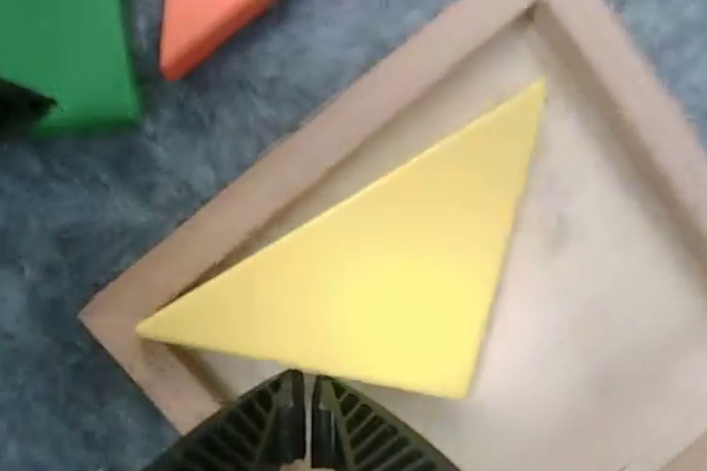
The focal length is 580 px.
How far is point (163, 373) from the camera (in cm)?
11.9
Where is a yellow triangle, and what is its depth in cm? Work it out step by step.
Position in the image: (373, 294)
Edge pixels: (340, 205), (456, 396)
Size in the image = sqrt((456 - 340)**2 + (396 - 205)**2) = 223 px
Real size ~ 4.7 cm
Depth = focal length * real size / size in the image = 580 * 4.7 / 223 = 12.2 cm
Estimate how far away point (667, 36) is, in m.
0.131
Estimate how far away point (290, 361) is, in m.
0.117
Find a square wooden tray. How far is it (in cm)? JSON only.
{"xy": [604, 426], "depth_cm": 13.6}
